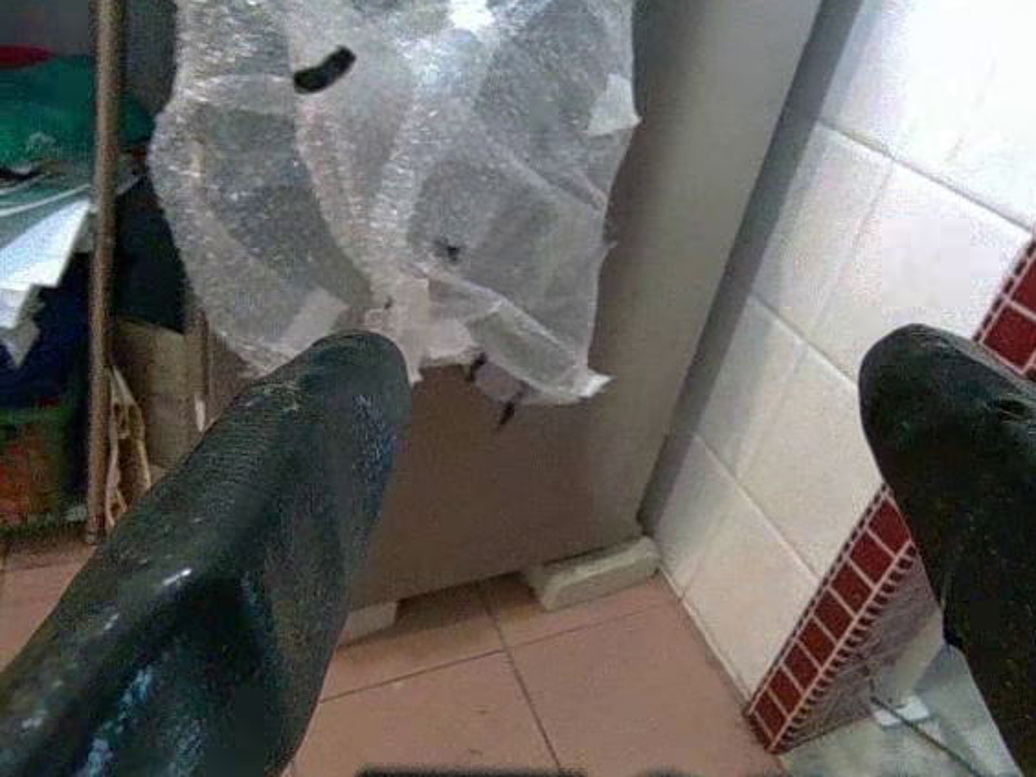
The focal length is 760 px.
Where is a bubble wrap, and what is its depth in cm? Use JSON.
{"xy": [405, 169], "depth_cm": 52.7}
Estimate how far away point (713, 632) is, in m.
1.02
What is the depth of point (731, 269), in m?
0.98
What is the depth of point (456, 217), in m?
0.56
